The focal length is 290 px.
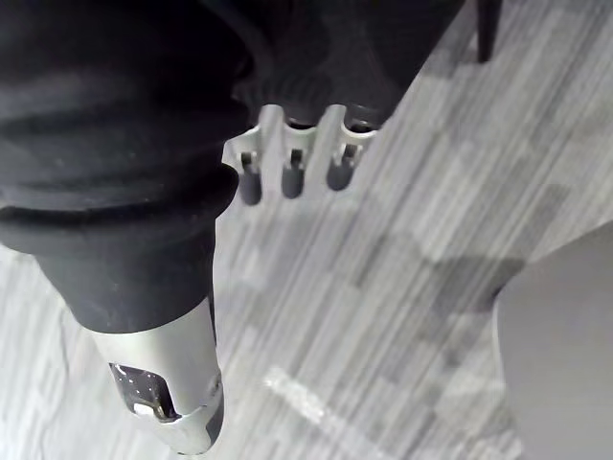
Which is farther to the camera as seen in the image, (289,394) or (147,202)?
(289,394)

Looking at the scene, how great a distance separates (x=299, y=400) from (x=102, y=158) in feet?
2.455

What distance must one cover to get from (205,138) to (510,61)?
68.6cm

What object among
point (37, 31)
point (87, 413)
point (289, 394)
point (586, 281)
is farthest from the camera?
point (87, 413)

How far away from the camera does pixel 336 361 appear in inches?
26.33

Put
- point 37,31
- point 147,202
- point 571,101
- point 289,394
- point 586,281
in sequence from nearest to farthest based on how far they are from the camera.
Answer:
point 147,202 → point 37,31 → point 586,281 → point 571,101 → point 289,394

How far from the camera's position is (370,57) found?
0.139 metres

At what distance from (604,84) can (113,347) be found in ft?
2.495

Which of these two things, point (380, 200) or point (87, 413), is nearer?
point (380, 200)

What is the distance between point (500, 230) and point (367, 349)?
357 mm

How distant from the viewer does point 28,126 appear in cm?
8.3

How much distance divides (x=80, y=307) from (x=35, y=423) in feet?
6.084

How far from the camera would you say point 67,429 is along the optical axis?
1.158 metres

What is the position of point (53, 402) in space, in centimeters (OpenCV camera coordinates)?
(-106.4, 71.1, 122.7)

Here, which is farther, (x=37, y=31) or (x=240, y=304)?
(x=240, y=304)

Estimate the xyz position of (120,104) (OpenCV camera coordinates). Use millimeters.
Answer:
(-53, -40, 86)

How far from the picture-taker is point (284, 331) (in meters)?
0.738

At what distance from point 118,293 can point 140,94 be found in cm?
6.9

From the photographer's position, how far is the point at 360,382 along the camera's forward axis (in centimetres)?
64.0

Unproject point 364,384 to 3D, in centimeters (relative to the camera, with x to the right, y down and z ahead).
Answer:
(14.5, 32.4, 63.6)

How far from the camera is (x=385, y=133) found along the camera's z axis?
64.7 centimetres

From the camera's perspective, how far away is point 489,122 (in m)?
0.552

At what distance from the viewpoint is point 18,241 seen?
69 mm
